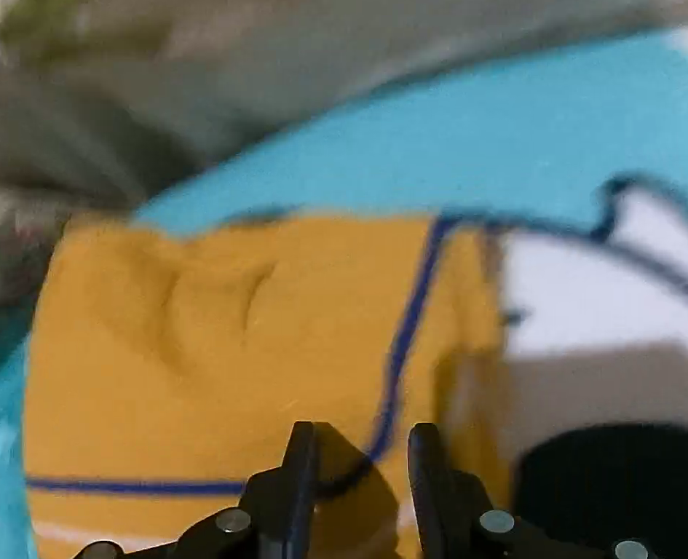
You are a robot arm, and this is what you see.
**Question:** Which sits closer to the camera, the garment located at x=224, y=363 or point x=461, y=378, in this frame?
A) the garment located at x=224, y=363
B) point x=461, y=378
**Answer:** B

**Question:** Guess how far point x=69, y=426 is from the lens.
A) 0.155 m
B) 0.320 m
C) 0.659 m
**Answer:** A

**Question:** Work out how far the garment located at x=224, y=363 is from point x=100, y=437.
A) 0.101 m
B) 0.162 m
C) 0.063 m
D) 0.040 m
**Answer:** C

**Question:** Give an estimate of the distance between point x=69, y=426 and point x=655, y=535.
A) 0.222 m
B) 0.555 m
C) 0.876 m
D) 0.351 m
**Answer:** A

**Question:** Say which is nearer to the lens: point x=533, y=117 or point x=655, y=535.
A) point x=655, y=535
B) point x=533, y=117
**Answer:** A

